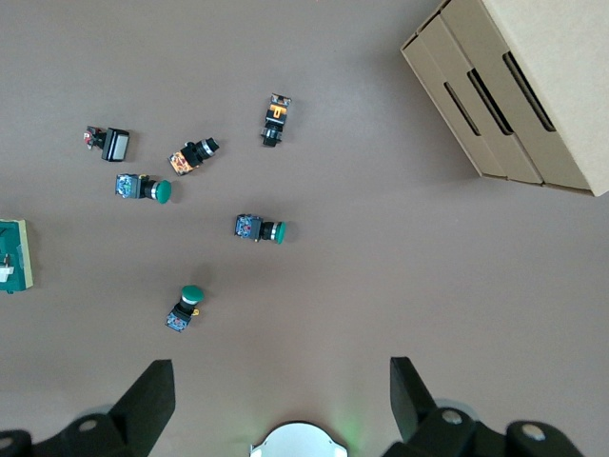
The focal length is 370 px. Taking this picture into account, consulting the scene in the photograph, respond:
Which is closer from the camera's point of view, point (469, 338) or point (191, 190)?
point (191, 190)

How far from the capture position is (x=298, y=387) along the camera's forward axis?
689 mm

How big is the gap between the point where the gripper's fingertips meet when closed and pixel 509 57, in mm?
342

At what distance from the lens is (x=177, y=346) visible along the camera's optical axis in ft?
2.20

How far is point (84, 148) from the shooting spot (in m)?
0.59

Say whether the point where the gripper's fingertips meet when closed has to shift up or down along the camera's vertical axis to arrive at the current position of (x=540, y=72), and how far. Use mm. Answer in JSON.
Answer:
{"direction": "up", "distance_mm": 202}

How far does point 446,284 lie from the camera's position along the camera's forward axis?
0.64 meters

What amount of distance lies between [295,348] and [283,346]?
2.3cm

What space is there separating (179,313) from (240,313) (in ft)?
0.34

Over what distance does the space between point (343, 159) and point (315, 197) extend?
0.250 feet

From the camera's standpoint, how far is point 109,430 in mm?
101

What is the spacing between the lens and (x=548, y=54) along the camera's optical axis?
327mm

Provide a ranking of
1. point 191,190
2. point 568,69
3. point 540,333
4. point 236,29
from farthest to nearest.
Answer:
1. point 540,333
2. point 191,190
3. point 236,29
4. point 568,69

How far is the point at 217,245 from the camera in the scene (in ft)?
2.06

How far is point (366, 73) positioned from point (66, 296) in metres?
0.64

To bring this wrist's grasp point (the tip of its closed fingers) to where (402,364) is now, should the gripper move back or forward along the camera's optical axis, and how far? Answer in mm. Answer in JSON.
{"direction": "back", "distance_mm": 25}

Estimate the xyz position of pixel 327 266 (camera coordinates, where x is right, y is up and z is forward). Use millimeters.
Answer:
(36, -62, 636)

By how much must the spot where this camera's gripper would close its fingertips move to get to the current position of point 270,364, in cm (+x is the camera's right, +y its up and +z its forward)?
(-5.6, -18.8, 51.4)

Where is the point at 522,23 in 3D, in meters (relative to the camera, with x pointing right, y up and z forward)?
(0.191, 0.182, 0.322)

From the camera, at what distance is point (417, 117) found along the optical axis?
57.9 centimetres

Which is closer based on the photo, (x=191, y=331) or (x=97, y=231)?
(x=97, y=231)

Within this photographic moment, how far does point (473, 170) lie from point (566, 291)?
28.1 centimetres

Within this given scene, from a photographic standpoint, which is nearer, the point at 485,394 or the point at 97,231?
the point at 97,231

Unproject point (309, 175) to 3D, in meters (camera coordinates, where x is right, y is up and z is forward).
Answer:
(0.005, 0.088, 0.601)

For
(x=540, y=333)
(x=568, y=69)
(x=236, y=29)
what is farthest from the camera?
(x=540, y=333)

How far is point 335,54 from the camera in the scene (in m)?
0.56

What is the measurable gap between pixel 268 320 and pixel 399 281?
0.789 ft
